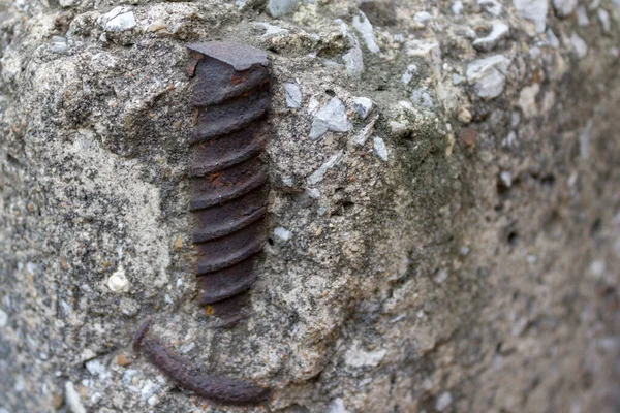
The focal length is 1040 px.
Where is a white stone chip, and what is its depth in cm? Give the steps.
Pixel: (352, 52)
Opposite edges: (341, 20), (358, 75)
Apparent span = √((358 - 341)² + (75 - 20)²) = 58 px
Actual span ≈ 1.9 cm
Depth = focal length × actual span / apparent span = 1040 × 1.9 / 58 = 34.1 cm
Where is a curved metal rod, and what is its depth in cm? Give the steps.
Pixel: (194, 377)
Opposite edges: (133, 341), (267, 401)
Apparent span = √((267 - 133)² + (401 - 341)²) = 147 px
Actual span ≈ 4.7 cm
Depth = focal length × actual span / apparent span = 1040 × 4.7 / 147 = 33.3 cm
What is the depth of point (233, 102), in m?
0.316
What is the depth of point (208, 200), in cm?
32.3
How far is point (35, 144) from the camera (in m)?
0.326
